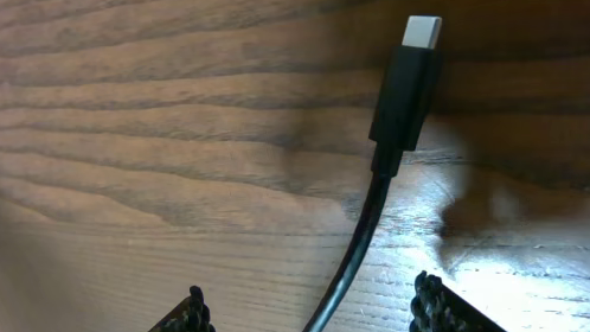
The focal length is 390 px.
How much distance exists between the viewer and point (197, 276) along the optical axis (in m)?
0.160

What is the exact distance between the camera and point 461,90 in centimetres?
8.9

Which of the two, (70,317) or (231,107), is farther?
(70,317)

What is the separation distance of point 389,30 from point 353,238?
54mm

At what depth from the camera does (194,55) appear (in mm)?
120

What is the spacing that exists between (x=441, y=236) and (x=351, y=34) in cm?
5.8

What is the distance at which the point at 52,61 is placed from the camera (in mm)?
153

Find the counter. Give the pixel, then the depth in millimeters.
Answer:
(103,148), 158 millimeters

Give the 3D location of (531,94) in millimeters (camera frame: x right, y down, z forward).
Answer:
(51, -15, 82)

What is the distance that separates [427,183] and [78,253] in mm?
183

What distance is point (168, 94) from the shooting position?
0.131 m

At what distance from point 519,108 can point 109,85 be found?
0.132 m

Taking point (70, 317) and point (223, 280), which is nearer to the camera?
point (223, 280)

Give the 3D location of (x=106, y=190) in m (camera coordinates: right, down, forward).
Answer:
(-0.082, 0.011, 0.168)

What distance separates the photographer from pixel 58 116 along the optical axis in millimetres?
164

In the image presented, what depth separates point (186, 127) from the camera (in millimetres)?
132

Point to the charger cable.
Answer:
(361,231)

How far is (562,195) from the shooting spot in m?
0.086

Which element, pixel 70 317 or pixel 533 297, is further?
pixel 70 317
